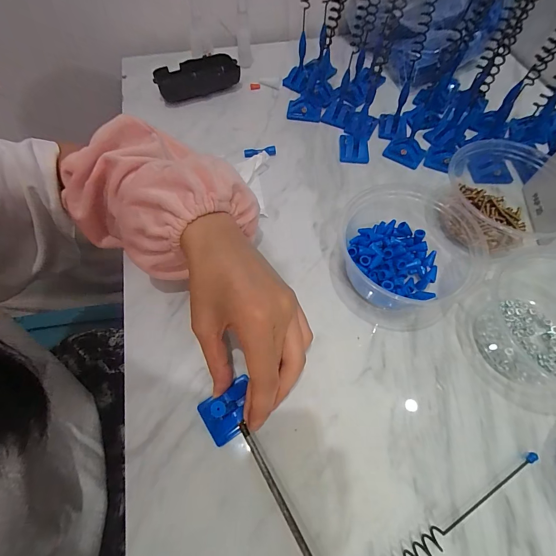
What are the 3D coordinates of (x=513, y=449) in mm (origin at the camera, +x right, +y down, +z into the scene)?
(174, 126, 228)

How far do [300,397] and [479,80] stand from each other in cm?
43.5

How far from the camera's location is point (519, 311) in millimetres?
273

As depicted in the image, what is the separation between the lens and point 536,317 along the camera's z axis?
273 mm

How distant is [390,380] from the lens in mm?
254

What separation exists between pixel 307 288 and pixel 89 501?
0.325 metres

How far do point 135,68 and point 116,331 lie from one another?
0.388m

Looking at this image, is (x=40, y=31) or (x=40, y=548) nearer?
(x=40, y=548)

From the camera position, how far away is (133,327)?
268 millimetres

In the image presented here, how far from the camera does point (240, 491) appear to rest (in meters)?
0.214

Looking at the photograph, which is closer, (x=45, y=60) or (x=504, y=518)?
(x=504, y=518)

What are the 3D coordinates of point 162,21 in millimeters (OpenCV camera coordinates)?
(-220, -487, 587)

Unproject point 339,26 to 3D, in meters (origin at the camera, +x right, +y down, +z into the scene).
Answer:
(0.095, -0.385, 0.472)

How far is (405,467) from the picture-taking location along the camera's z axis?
0.732ft

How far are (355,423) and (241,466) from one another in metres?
0.091

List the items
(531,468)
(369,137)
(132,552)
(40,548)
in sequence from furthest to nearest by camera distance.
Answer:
(369,137) > (40,548) > (531,468) > (132,552)

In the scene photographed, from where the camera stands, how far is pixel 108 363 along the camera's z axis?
1.481 ft

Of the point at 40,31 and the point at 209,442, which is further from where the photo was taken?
the point at 40,31

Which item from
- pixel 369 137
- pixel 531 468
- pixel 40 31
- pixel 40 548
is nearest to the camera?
pixel 531 468

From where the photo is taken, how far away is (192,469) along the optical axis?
222 millimetres

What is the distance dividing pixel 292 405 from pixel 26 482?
230mm

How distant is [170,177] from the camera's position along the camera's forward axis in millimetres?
223

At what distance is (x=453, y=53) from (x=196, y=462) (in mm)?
534
